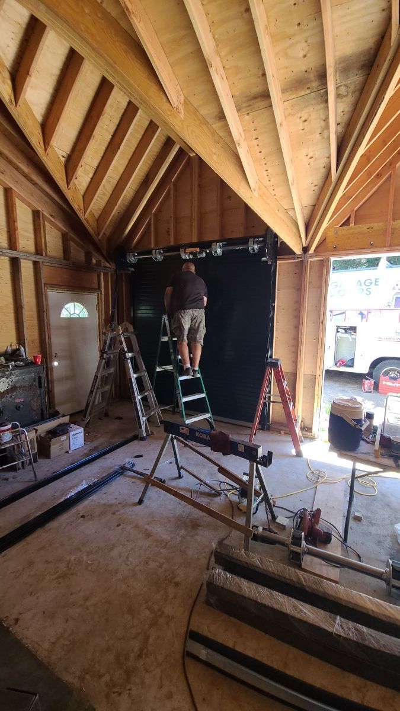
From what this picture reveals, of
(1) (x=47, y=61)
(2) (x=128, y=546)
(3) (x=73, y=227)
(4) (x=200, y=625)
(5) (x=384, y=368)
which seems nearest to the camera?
(4) (x=200, y=625)

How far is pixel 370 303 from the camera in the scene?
629 centimetres

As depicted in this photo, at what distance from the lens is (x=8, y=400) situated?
3.38 metres

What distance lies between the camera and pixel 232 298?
4.42m

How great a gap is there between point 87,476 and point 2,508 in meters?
0.78

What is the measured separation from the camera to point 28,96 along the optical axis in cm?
291

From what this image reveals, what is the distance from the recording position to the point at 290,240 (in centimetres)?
337

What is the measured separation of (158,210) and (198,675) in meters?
5.22

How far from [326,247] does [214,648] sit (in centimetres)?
392

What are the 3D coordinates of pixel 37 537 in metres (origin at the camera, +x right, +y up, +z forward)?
(-1.27, -1.42, 2.28)

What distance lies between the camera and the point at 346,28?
1438 millimetres

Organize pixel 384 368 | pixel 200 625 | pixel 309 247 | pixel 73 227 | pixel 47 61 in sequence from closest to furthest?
pixel 200 625 → pixel 47 61 → pixel 309 247 → pixel 73 227 → pixel 384 368

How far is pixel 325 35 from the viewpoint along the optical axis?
56.6 inches

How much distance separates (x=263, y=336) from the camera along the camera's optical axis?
4262 millimetres

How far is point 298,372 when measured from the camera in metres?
4.08

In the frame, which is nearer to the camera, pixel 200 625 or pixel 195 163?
pixel 200 625

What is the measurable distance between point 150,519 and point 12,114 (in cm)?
400

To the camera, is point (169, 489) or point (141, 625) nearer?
point (141, 625)

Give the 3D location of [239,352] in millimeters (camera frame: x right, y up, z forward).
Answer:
(598, 50, 4465)

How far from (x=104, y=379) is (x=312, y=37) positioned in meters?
4.55

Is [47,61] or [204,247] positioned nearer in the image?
[47,61]

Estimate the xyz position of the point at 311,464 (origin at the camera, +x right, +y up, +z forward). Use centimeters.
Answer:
(131, -128, 343)

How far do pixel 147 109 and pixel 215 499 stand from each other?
4.16 metres
